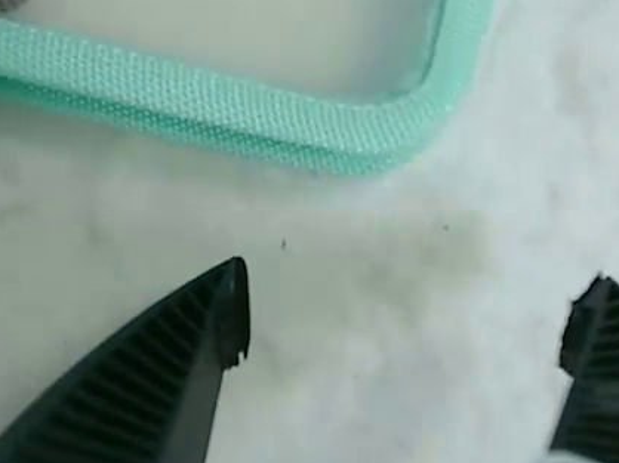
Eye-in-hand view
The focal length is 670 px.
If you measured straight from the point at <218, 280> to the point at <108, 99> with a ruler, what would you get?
approximately 5.0 centimeters
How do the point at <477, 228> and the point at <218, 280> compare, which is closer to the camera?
the point at <218, 280>
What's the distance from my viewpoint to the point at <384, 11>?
approximately 16.3 centimeters
